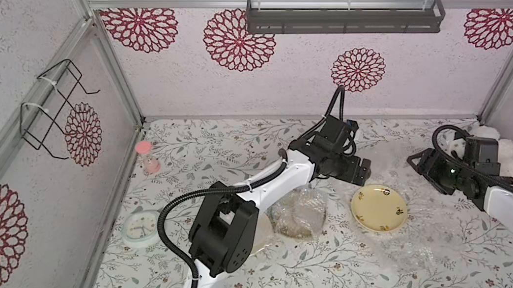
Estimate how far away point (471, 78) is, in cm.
115.9
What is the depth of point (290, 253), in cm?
93.6
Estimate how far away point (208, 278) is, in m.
0.594
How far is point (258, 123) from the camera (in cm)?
122.3
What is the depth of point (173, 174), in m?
1.094
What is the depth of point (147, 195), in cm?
104.9
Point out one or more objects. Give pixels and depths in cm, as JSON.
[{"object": "small pink cup", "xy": [152, 167], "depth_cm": 108.9}]
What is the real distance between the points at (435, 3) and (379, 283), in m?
0.717
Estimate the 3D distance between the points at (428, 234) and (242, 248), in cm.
58.6
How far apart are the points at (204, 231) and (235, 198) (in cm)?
7.4
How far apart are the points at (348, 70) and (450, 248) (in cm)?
59.5
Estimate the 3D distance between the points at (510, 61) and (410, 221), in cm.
57.7
